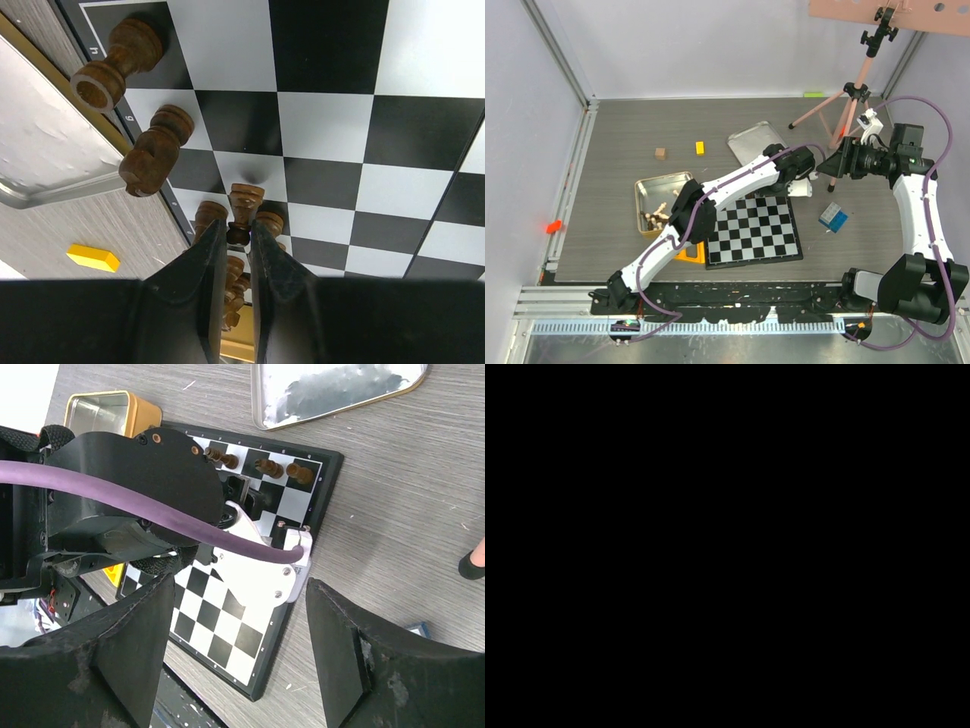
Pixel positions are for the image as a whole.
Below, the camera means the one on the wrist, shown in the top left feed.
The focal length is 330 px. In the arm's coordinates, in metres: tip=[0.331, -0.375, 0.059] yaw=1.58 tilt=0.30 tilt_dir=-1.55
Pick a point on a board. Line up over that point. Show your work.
Board: at (405, 151)
Going straight down, the gripper lands at: (235, 223)
Error right in the image ≈ 0.058 m
Error up in the image ≈ 0.043 m
Image right, in the arm's axes = (cos(yaw), sin(yaw)) = (cos(1.58), sin(1.58)) = (-0.009, 1.000)
Image up, in the arm's axes = (-sin(yaw), cos(yaw)) = (-1.000, -0.009)
Move = error right × image right + error up × image up = 0.058 × (-0.009, 1.000) + 0.043 × (-1.000, -0.009) = (-0.044, 0.058) m
Target = tip + move = (0.331, -0.375) + (-0.044, 0.058) = (0.287, -0.317) m
Length of the move = √((-0.044)² + 0.058²) = 0.073 m
Lined up to begin with (within 0.02 m)? 0.073 ≥ 0.02, so no
